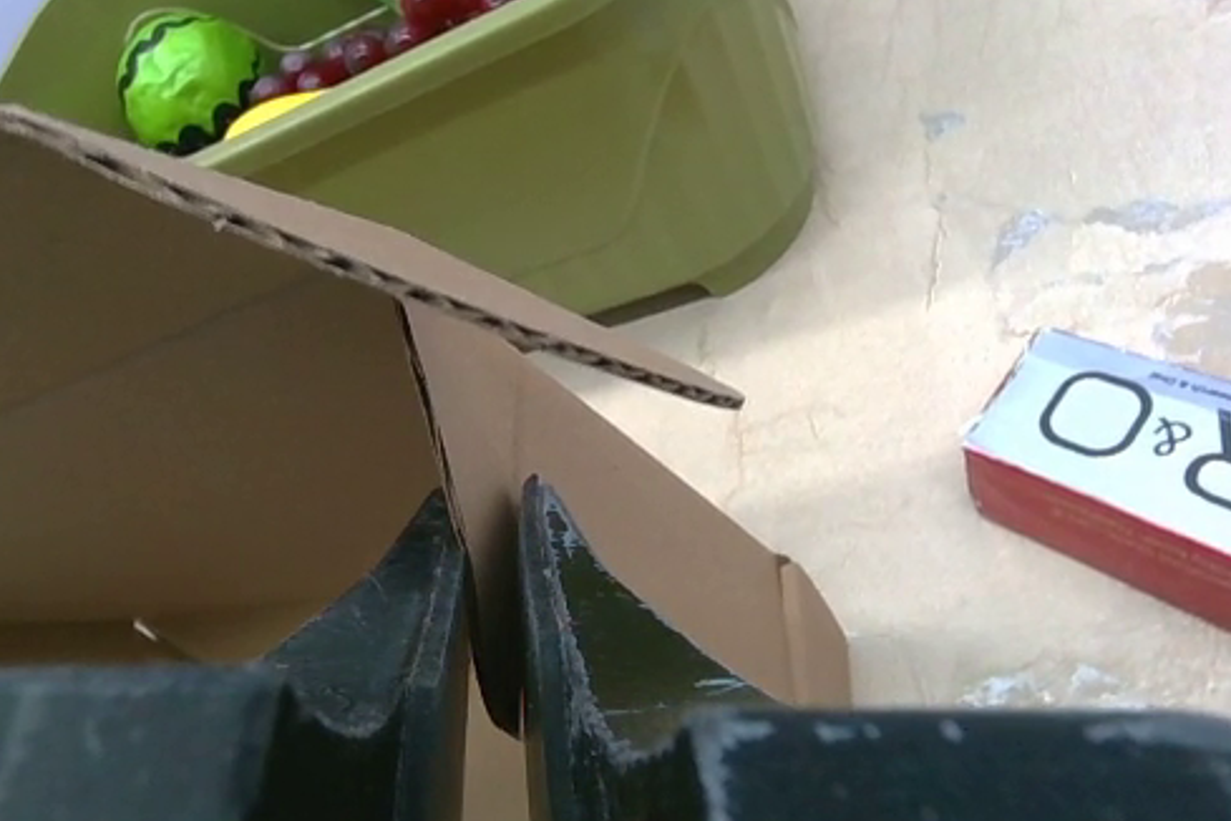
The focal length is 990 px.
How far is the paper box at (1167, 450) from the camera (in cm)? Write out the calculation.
Actual span ≈ 5.8 cm
Edge pixels: (1112, 573), (1202, 376)
Span in the image = √((1202 - 1112)² + (573 - 376)²) = 217 px
Distance = focal length × actual span / span in the image = 990 × 5.8 / 217 = 26.5 cm
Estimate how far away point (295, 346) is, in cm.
15.8
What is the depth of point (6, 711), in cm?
3.3
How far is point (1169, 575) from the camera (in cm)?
25.8
